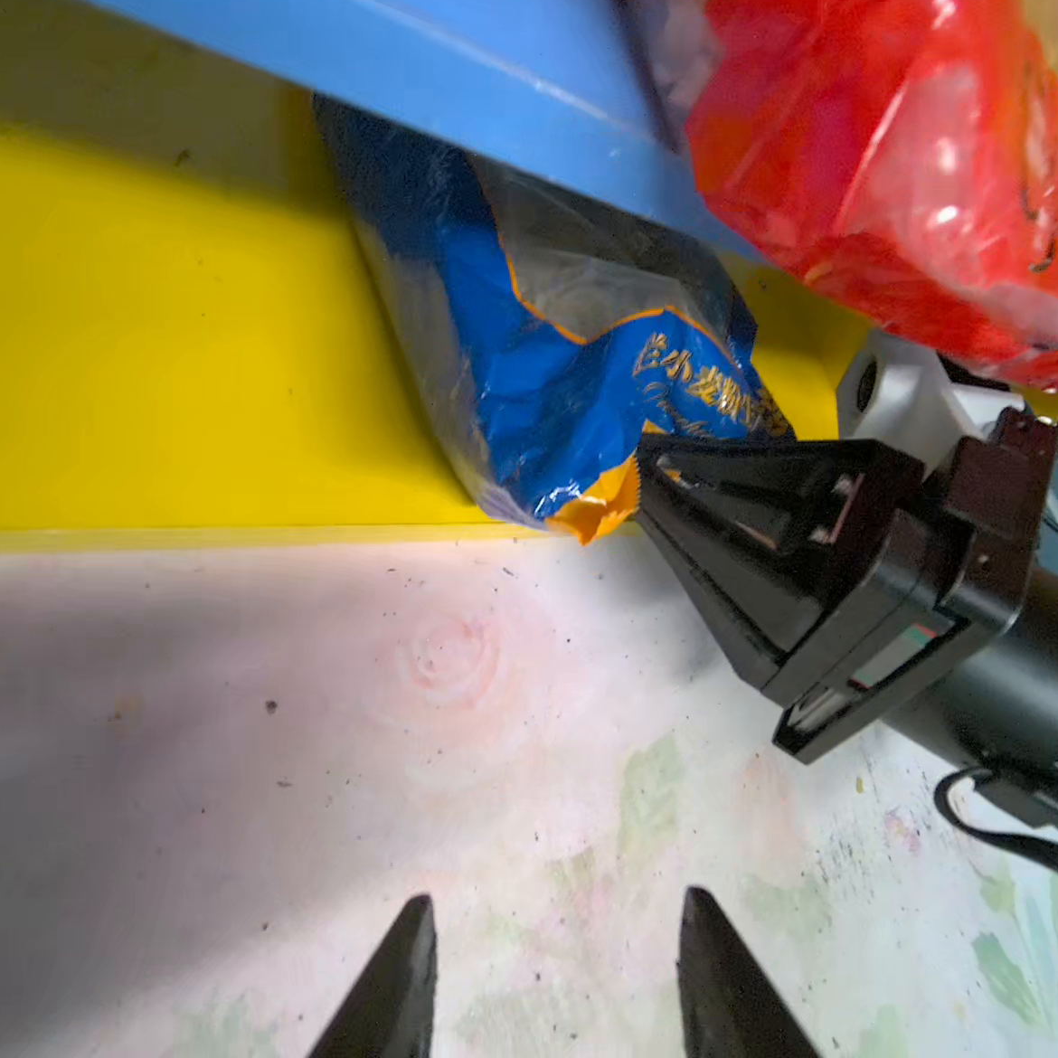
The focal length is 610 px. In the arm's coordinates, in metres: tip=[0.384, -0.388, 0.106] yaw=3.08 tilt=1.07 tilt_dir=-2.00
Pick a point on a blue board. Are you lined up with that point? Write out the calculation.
Blue board: pixel (496, 61)
Where the gripper would land if lowered vertically: (358, 921)
Offset right in the picture ~ -0.041 m, ignoring height (the point only appears right of the landing spot because of the viewpoint)
Offset up in the picture ~ 0.095 m
Picture right, in the arm's axes = (cos(yaw), sin(yaw)) = (cos(3.08), sin(3.08)) = (-0.998, 0.062)
Picture up, in the arm's axes = (-sin(yaw), cos(yaw)) = (-0.062, -0.998)
Move = offset right * picture right + offset up * picture up = -0.041 * (-0.998, 0.062) + 0.095 * (-0.062, -0.998) = (0.035, -0.097) m
New position = tip + move = (0.384, -0.388) + (0.035, -0.097) = (0.419, -0.485) m
Length of the move = sqrt(0.035**2 + (-0.097)**2) = 0.103 m
Lined up (within 0.02 m)? 0.103 >= 0.02, so no
